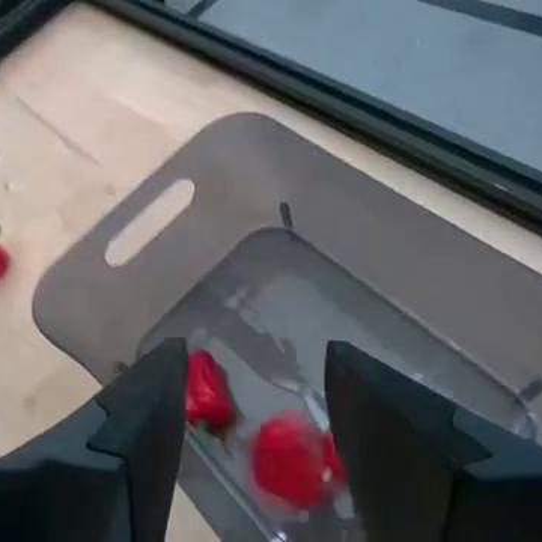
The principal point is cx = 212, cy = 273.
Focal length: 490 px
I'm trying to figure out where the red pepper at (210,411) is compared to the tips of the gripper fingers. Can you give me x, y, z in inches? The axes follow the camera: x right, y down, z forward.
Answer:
(-0.5, 1.8, 4.6)
